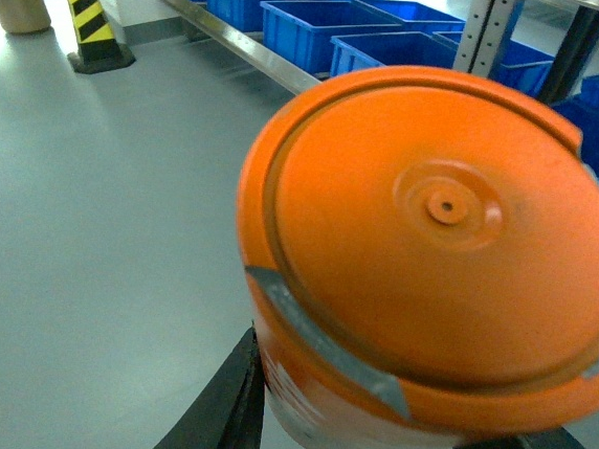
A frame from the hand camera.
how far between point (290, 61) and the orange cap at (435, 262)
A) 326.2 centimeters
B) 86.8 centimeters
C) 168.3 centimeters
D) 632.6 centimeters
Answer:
C
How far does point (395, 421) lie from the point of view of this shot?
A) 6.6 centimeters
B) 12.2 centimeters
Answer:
A
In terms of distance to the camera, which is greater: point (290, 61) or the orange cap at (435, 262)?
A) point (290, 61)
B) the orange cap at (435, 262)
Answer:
A
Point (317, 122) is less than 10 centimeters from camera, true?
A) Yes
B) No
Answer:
A
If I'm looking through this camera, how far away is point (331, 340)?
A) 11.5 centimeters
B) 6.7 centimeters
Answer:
B
